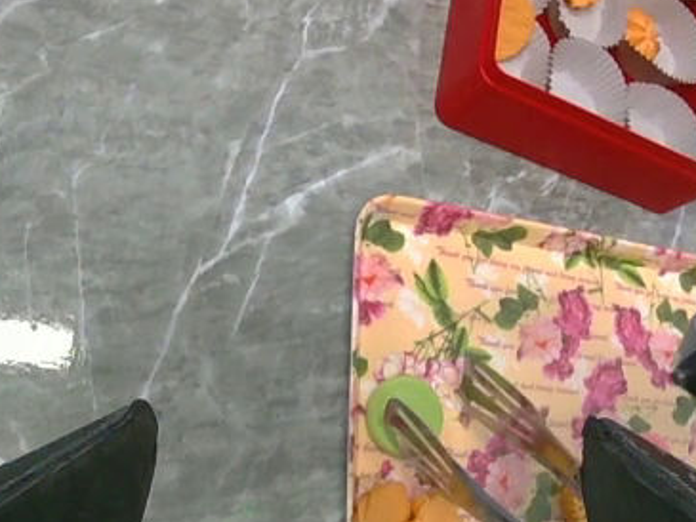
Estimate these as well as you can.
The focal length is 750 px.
point (489, 233) depth value (centimeters) ... 45.8
camera depth of point (630, 332) (centimeters) ... 48.4
point (260, 391) ↔ point (180, 509) distance (centimeters) ... 7.0
